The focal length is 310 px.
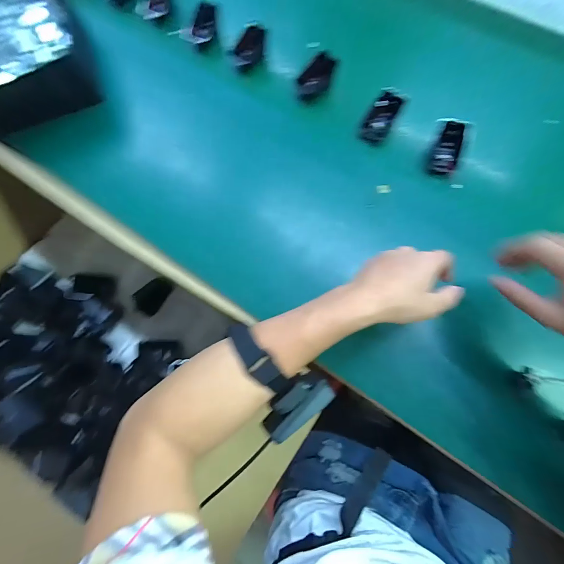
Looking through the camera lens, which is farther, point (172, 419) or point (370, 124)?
point (370, 124)

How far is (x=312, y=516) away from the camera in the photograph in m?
0.412

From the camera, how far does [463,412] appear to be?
15.26 inches

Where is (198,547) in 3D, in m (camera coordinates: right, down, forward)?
(-0.056, 0.180, 0.207)

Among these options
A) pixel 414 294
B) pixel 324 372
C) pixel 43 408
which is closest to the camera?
pixel 414 294

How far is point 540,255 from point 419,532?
0.365 m

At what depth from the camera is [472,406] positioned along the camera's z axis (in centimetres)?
38.6

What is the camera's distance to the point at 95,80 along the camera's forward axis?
0.521m

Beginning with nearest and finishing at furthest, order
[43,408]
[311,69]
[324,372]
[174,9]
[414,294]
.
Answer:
[414,294] → [324,372] → [43,408] → [311,69] → [174,9]

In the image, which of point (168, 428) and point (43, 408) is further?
point (43, 408)

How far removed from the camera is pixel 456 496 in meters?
0.398

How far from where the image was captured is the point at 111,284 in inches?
22.56

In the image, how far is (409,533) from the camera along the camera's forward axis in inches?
15.29

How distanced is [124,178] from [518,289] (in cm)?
63.7

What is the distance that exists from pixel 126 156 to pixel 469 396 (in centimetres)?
67.6

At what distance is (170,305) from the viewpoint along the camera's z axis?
1.824 ft

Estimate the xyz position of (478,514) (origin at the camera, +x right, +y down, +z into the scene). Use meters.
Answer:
(0.251, 0.297, 0.390)

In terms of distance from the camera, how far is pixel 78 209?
0.373 m

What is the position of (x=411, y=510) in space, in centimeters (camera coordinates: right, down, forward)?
(17.2, 30.2, 40.5)

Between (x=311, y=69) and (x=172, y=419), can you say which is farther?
(x=311, y=69)

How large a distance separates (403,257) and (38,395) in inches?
21.34

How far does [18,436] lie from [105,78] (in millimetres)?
582

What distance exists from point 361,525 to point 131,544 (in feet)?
0.996
